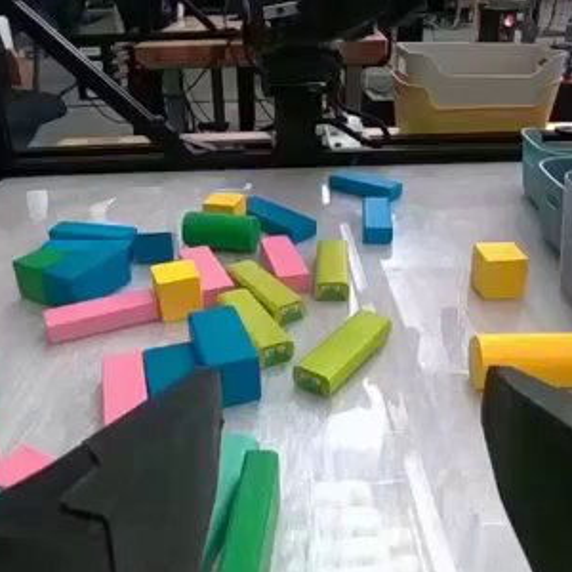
If arms enter from the left and right edges of the photo and the nearer arm always does the grasp, should the right arm take the yellow cube at column 174, row 275?

no

Knock the yellow cube at column 174, row 275 into the yellow block at column 555, row 357: which way does the yellow block at column 555, row 357 go on camera, left or right?

right

Which side, right or left, should the arm veer to avoid clipping the yellow block at column 555, row 357?

left

